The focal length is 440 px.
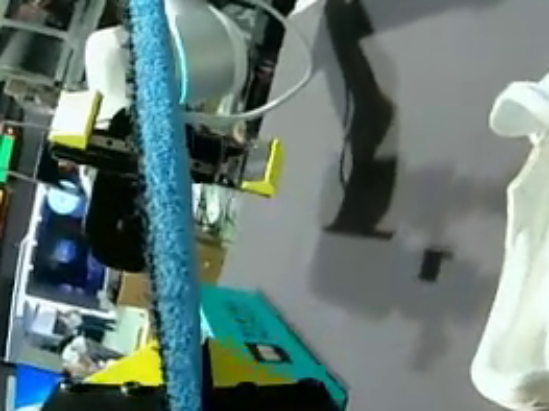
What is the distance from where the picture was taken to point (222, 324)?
625 millimetres

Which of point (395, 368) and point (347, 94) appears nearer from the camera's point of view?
point (395, 368)

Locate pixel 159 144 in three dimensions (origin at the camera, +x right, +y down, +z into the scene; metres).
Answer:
(-0.020, -0.011, 0.075)

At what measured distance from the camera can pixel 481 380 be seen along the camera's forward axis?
20.8 centimetres

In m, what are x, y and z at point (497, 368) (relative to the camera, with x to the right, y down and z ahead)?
(0.122, 0.087, 0.204)

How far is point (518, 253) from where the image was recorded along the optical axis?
234 mm

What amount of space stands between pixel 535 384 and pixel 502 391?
0.019 meters

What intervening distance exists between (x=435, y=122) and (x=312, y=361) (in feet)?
1.130

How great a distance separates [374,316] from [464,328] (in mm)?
141

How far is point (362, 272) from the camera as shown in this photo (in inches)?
21.34

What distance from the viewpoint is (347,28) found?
717 mm

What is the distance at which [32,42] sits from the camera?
2.239 meters

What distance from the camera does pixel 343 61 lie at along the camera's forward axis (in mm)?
710

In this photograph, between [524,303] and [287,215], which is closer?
[524,303]

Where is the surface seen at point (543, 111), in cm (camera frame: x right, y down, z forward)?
(11.4, -3.6, 15.7)

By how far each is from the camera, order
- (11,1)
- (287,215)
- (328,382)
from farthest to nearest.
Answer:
1. (11,1)
2. (287,215)
3. (328,382)

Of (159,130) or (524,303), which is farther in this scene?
(524,303)

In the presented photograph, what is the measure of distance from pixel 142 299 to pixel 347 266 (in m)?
2.897

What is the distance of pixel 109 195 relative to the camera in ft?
0.930

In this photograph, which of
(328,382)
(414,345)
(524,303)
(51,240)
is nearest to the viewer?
(524,303)

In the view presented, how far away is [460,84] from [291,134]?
0.456m

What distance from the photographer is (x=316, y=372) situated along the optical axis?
1.787 feet

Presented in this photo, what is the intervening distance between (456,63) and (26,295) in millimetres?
6069
